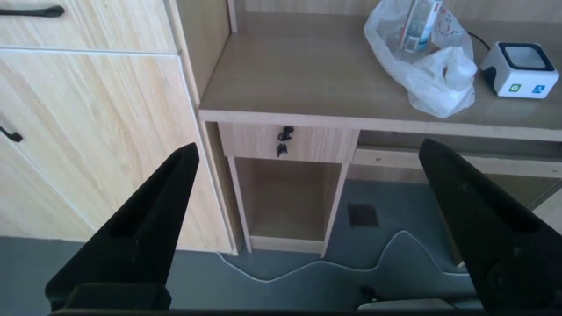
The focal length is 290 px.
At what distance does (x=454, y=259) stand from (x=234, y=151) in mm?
941

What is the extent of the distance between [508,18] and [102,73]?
3.457 ft

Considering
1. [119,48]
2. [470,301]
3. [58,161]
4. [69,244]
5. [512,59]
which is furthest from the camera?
[69,244]

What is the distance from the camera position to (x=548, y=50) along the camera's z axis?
0.725 meters

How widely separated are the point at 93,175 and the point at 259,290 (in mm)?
626

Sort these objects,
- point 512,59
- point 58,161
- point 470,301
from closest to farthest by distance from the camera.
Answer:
point 512,59 < point 58,161 < point 470,301

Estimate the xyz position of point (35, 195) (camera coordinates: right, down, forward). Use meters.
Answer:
(-0.678, 0.082, 0.809)

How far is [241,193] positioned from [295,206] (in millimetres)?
323

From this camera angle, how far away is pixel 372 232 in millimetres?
1128

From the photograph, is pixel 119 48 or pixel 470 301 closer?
pixel 119 48

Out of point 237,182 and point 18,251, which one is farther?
point 18,251

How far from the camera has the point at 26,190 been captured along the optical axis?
79.4 cm

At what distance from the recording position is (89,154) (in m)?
0.667

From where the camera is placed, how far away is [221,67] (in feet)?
2.134

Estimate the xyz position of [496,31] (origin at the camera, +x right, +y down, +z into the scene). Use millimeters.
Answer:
(603, -373, 791)

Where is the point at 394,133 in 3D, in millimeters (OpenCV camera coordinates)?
(256, -70, 636)

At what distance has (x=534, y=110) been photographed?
0.570 meters

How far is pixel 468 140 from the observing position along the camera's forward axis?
0.630 m

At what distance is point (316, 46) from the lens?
71.2cm

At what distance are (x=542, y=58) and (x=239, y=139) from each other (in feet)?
2.101

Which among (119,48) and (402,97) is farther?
(402,97)

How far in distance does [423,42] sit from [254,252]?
84.5cm

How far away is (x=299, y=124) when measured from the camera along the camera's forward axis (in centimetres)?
56.0
